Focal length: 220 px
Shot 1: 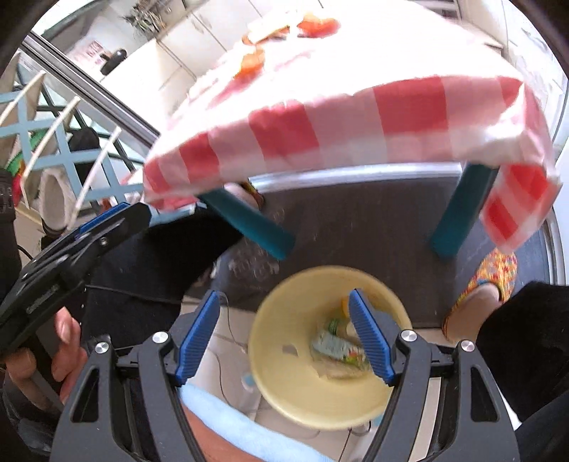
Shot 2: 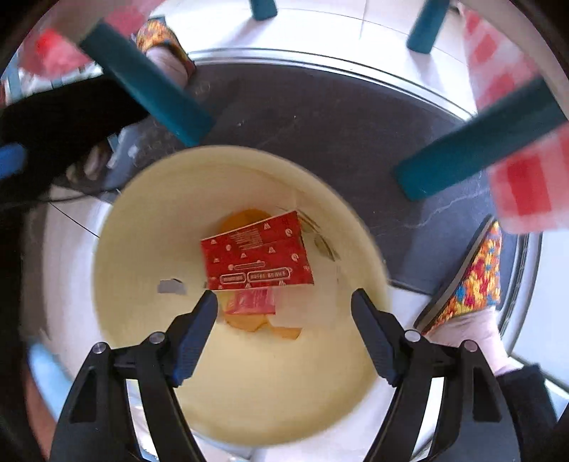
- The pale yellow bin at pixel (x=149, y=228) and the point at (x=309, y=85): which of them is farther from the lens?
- The point at (x=309, y=85).
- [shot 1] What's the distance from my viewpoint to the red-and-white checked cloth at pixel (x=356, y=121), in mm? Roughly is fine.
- 142 millimeters.
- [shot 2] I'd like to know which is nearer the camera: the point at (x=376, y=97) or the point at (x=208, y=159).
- The point at (x=208, y=159).
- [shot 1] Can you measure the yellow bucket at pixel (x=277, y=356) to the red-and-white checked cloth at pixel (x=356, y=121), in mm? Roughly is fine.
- 333 millimeters.
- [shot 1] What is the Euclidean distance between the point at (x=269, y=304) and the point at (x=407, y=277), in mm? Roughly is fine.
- 330 millimeters.
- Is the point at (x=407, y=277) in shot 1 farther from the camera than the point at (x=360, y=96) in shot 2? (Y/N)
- Y.
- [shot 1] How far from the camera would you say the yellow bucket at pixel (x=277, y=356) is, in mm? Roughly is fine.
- 315 millimeters.
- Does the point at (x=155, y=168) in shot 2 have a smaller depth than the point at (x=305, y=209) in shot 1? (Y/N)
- Y.
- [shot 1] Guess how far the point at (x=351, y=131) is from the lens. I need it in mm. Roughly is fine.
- 150 millimeters.
